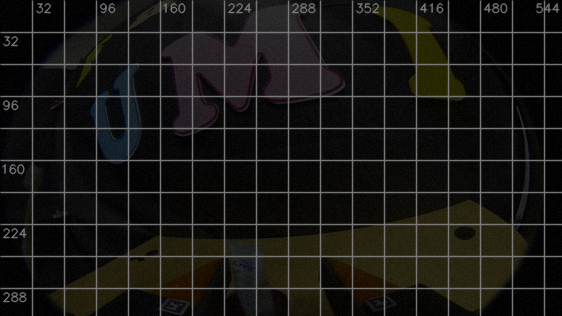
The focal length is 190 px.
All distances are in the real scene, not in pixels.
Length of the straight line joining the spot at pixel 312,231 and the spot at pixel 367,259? The distance of the spot at pixel 312,231 from the spot at pixel 367,259 is about 167 mm.
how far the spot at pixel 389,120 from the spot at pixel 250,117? The spot at pixel 389,120 and the spot at pixel 250,117 sit about 267 mm from each other.
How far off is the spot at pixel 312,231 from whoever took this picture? Looking through the camera, the spot at pixel 312,231 is about 398 mm away.
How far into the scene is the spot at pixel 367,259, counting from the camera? The depth of the spot at pixel 367,259 is 252 mm.
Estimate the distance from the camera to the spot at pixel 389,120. From the lens, the spot at pixel 389,120 is about 301 mm away.
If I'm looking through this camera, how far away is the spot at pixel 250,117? From where the picture was taken, the spot at pixel 250,117 is about 345 mm away.
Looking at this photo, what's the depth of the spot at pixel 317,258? The range from the camera to the spot at pixel 317,258 is 300 mm.
